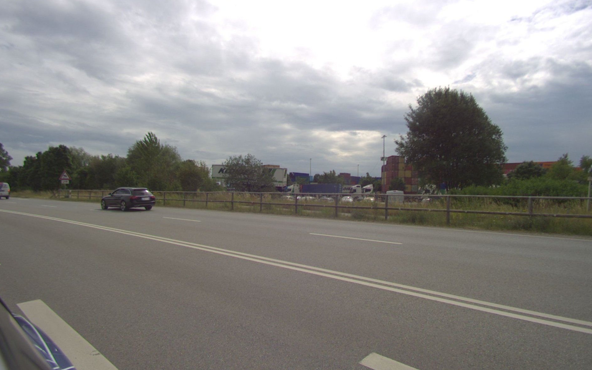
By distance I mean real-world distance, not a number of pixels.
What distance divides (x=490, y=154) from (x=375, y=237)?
90.3 ft

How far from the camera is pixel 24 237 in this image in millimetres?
9357

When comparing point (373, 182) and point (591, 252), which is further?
point (373, 182)

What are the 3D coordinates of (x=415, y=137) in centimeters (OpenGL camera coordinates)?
(1335, 513, -3536)

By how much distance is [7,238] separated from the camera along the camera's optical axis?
9.23 metres

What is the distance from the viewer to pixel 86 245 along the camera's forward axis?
8.14 m

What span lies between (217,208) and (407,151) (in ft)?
80.9

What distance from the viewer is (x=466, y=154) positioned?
30.9 metres

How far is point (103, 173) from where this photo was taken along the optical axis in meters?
61.8

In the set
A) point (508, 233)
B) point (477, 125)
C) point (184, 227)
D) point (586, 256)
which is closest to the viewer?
point (586, 256)

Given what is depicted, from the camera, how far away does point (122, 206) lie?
64.1ft

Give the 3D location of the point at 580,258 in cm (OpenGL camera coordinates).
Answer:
(570, -144, -638)

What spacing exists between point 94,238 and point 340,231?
7.55 m

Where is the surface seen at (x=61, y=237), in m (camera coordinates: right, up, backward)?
(-7.05, -1.54, -9.36)

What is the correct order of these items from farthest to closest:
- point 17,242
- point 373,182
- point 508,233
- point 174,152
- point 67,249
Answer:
point 373,182 → point 174,152 → point 508,233 → point 17,242 → point 67,249

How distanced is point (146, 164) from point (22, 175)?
4303cm

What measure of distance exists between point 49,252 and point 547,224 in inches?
561

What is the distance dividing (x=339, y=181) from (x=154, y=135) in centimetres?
4637

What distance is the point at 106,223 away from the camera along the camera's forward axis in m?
13.1

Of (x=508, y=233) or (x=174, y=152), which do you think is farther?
(x=174, y=152)

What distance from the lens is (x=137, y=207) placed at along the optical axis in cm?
1862

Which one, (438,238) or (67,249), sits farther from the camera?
(438,238)

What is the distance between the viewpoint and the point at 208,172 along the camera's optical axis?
122 feet
